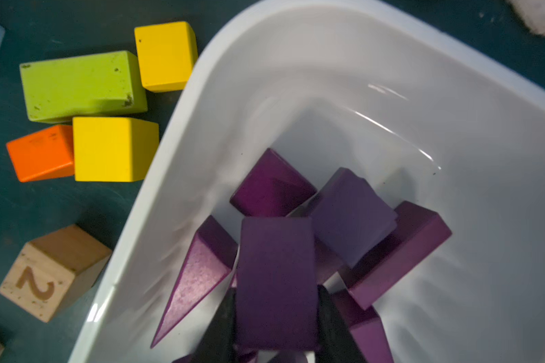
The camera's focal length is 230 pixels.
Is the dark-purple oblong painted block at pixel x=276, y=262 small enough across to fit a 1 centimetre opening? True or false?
False.
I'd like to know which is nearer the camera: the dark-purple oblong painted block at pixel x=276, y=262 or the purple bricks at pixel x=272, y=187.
The dark-purple oblong painted block.
